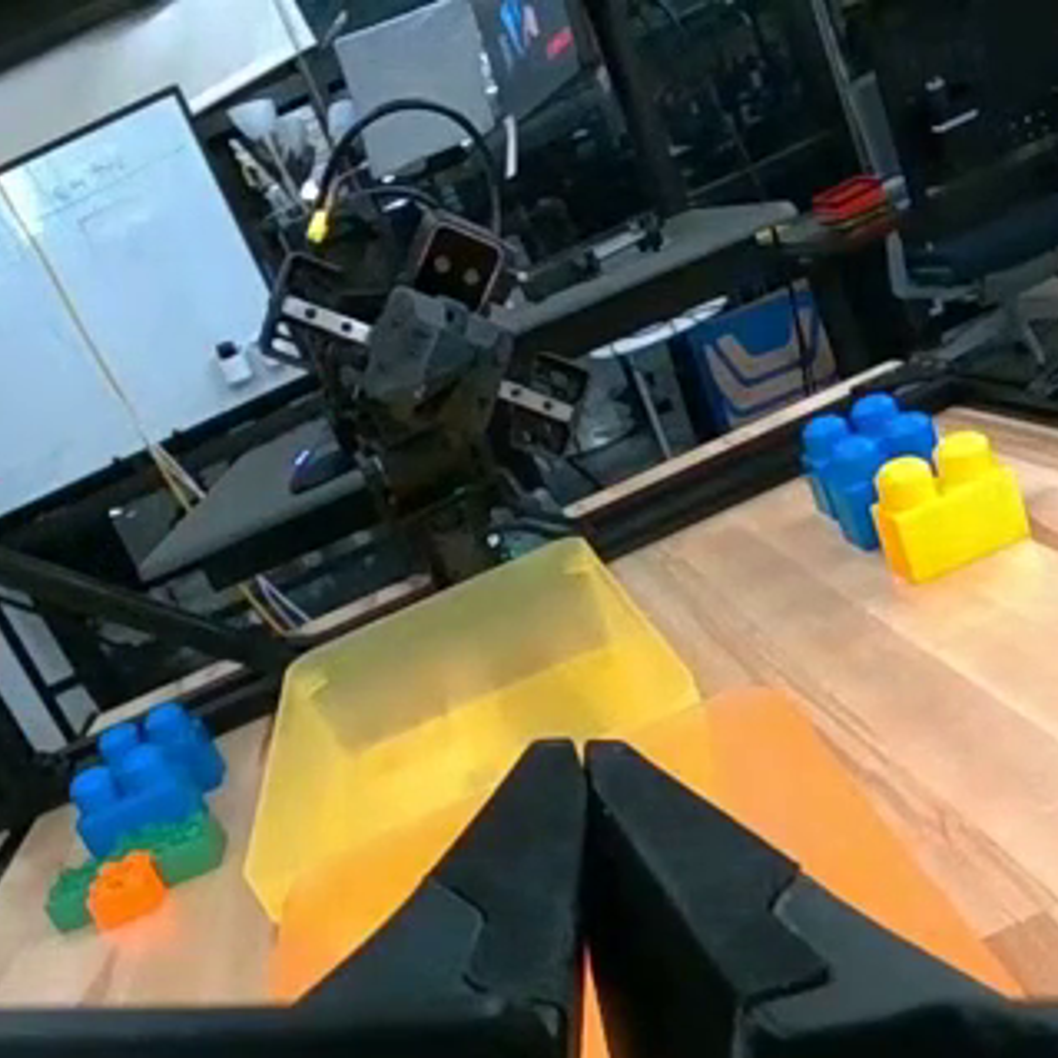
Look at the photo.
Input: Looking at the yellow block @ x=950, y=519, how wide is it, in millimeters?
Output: 69 millimeters
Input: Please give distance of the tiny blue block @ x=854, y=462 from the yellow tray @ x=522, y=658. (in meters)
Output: 0.22 meters
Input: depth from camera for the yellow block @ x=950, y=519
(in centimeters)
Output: 53 centimeters
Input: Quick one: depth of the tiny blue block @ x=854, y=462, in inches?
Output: 24 inches
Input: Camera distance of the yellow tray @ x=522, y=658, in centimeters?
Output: 64 centimeters
